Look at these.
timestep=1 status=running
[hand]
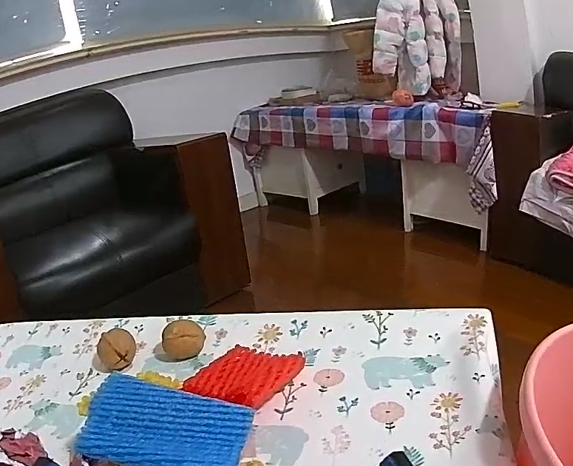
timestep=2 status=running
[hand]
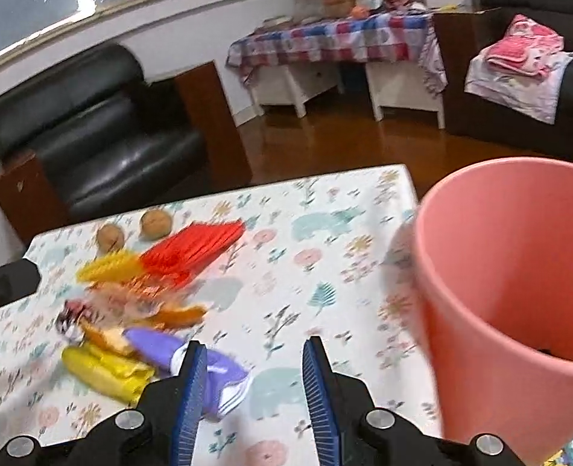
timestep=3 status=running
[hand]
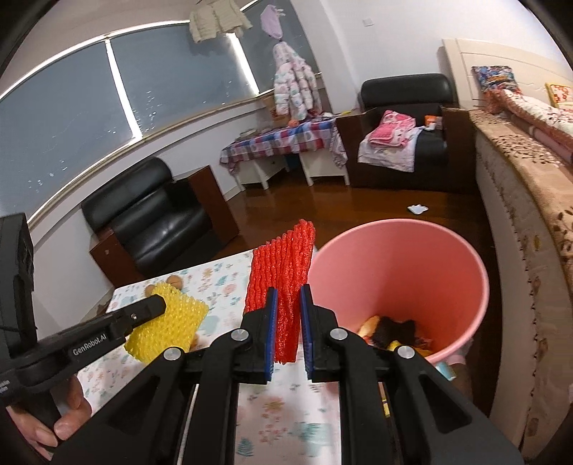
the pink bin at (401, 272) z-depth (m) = 0.33
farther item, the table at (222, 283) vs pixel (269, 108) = pixel (269, 108)
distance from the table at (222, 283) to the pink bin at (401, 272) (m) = 0.30
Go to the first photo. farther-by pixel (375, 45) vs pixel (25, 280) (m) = 0.78
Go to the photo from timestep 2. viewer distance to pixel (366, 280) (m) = 0.27
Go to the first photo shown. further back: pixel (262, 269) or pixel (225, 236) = pixel (262, 269)
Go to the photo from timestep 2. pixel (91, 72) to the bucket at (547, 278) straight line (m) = 1.78
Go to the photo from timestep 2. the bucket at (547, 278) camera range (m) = 0.31
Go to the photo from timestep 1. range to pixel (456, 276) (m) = 1.50
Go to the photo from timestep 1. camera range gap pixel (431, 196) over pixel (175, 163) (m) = 0.50
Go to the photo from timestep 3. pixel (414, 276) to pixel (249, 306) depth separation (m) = 0.17
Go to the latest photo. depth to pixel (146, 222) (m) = 1.33
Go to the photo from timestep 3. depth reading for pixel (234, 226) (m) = 1.48
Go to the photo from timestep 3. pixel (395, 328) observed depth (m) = 0.36
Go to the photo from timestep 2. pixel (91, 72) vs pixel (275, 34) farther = pixel (275, 34)
